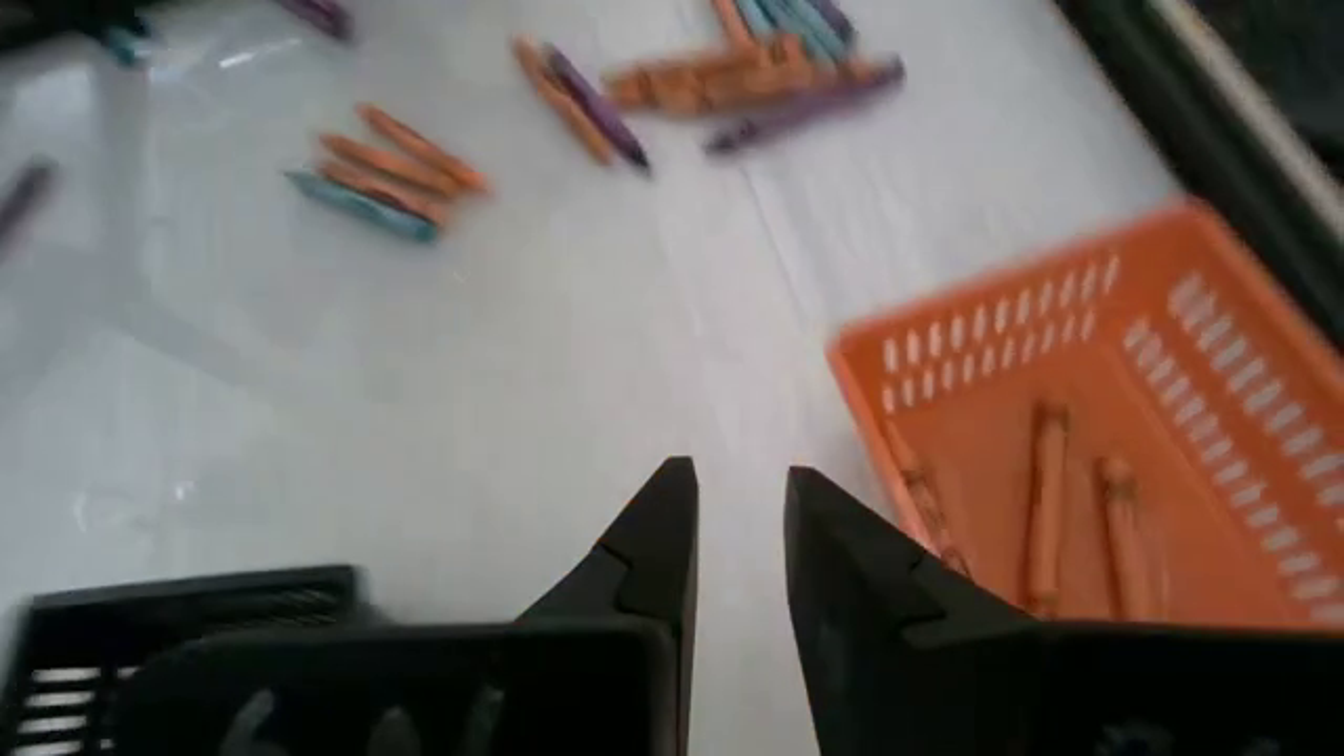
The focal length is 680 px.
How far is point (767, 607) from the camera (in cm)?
22.2
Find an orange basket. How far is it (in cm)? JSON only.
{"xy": [1145, 328], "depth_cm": 21.5}
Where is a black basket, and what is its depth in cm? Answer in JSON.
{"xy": [91, 633], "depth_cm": 21.3}
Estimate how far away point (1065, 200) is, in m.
0.262
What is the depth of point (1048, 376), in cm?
22.9
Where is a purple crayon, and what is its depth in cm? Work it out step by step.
Location: (805, 108)
Opposite edges: (704, 148), (904, 71)
Size in pixels = sqrt((904 - 704)**2 + (148 - 71)**2) = 214 px
Actual size ~ 9.1 cm
Distance from the camera = focal length * actual size / size in pixels = 680 * 9.1 / 214 = 28.9 cm
